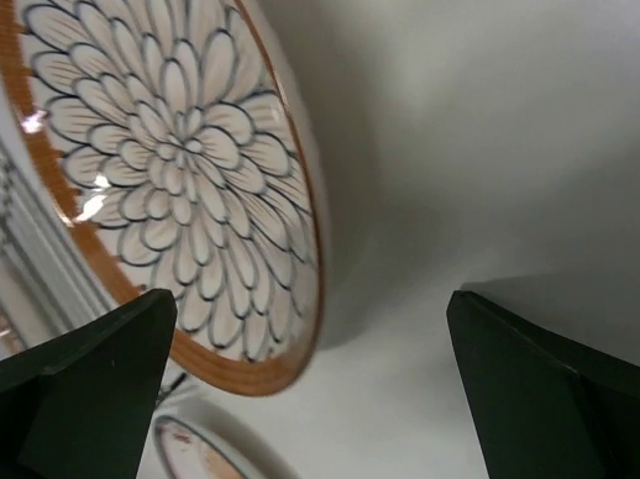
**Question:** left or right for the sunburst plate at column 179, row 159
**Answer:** left

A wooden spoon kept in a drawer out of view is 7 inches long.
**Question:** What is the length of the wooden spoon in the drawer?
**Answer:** 7 inches

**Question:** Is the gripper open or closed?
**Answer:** The gripper is open.

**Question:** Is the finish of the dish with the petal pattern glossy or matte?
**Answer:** Glossy

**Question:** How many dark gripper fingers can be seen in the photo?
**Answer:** Two fingers

